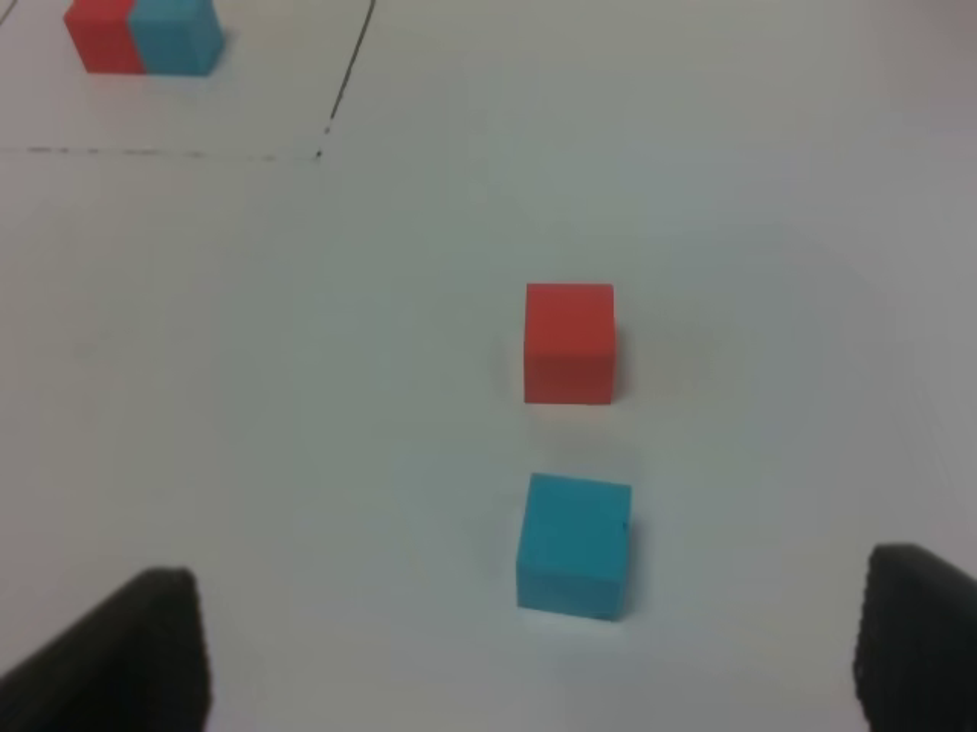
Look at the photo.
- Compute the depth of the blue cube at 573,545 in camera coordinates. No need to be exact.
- Close to 34 cm.
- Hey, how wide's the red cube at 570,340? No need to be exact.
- Somewhere near 4 cm.
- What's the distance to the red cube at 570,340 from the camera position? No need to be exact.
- That's 39 cm.
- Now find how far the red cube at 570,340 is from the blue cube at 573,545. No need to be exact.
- Roughly 10 cm.
